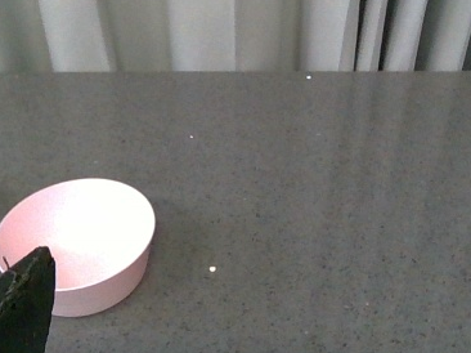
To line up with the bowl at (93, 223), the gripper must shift left.
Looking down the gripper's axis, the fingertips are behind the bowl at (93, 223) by 28 centimeters.
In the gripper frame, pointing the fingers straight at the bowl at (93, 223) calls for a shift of 12 centimeters to the left and 21 centimeters down.
